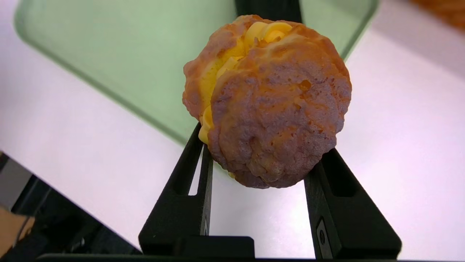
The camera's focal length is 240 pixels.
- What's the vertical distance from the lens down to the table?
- around 27.9 cm
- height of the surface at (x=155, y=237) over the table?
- around 20.9 cm
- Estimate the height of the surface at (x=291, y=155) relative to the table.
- around 18.8 cm
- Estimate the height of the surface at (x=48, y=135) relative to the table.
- around 0.0 cm
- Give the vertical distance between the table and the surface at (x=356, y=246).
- around 20.6 cm
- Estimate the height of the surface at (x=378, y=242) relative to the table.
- around 20.5 cm
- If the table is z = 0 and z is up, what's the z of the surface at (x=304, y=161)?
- around 18.5 cm
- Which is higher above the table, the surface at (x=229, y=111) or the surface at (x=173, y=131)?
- the surface at (x=229, y=111)
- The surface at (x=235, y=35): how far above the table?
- around 17.3 cm
